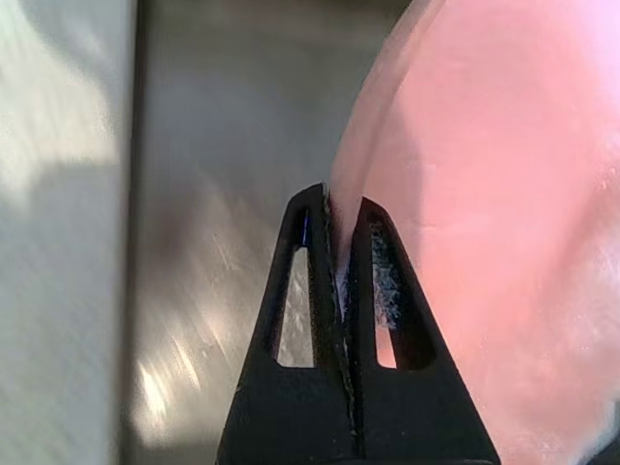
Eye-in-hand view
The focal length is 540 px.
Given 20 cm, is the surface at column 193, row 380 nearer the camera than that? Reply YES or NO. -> NO
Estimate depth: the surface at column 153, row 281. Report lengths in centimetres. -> Approximately 36.6 cm
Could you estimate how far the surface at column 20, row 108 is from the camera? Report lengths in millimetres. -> Approximately 160 mm
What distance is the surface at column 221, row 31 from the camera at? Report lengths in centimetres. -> Approximately 39.2 cm
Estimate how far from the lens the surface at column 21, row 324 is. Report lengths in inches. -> Approximately 6.2 in
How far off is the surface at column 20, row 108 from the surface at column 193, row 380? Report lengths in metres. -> Approximately 0.258 m
